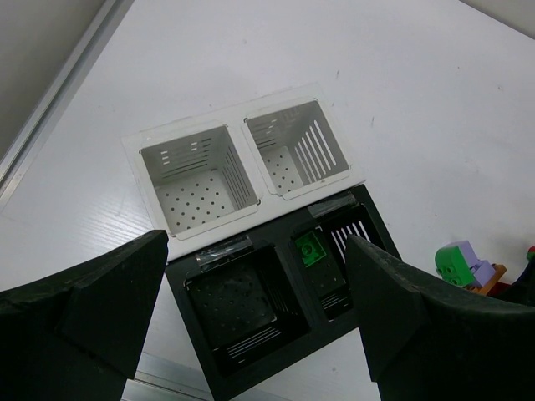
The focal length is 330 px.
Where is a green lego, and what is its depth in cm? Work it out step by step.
Position in the image: (452, 266)
Opposite edges: (440, 273), (465, 260)
Size in pixels = sqrt((465 - 440)^2 + (273 - 260)^2) = 28 px
Real size ≈ 3.5 cm
Distance = focal length * real size / size in pixels = 330 * 3.5 / 28 = 41.2 cm
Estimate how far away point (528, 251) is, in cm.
48.2
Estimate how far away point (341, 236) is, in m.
0.351
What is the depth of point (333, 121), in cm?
30.6
